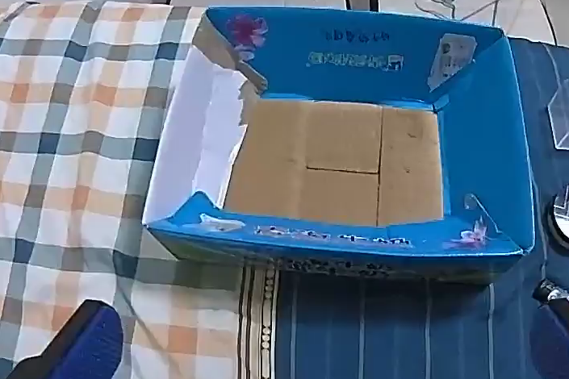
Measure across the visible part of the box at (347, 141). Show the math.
Actual span ≈ 34.8 cm
Edges: (163, 127), (527, 156)
Span in the image = √((527 − 163)² + (156 − 127)²) = 365 px
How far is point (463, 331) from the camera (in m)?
0.47
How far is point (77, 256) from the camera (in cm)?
50.0
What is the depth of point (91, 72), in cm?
61.4
